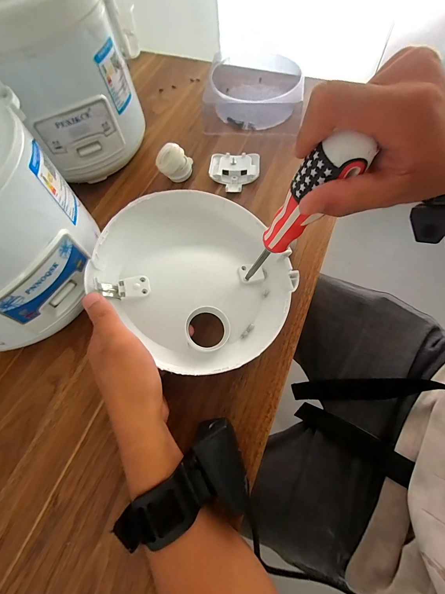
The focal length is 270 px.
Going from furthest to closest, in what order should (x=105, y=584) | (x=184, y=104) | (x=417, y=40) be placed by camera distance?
(x=417, y=40) → (x=184, y=104) → (x=105, y=584)

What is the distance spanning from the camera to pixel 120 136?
397mm

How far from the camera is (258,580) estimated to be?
0.201 meters

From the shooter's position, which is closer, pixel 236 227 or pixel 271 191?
pixel 236 227

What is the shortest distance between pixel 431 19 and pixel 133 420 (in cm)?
132.2

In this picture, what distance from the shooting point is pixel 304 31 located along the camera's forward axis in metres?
0.955

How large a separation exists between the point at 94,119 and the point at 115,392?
34.6 centimetres

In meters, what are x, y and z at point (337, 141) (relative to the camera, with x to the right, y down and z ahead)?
(0.062, -0.083, 0.144)

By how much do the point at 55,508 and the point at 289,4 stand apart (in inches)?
54.39

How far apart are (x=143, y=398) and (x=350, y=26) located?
1.265m

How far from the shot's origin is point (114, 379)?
0.212m

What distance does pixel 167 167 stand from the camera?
40.5 centimetres

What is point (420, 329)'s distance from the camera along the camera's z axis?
1.447ft

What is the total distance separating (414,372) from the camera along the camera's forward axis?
404 millimetres

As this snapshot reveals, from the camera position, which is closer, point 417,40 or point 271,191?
point 271,191

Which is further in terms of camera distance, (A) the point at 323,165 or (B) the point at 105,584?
(B) the point at 105,584

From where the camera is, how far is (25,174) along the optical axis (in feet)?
0.717

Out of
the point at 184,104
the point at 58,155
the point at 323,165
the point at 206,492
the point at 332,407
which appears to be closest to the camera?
the point at 323,165

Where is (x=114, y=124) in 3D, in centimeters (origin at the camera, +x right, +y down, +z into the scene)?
(-14.8, -23.7, 38.1)

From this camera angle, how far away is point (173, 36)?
1215 millimetres

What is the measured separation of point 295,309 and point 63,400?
28.0 cm

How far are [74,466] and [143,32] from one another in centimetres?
159.8

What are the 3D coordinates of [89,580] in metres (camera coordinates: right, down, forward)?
(-0.113, 0.242, 0.230)
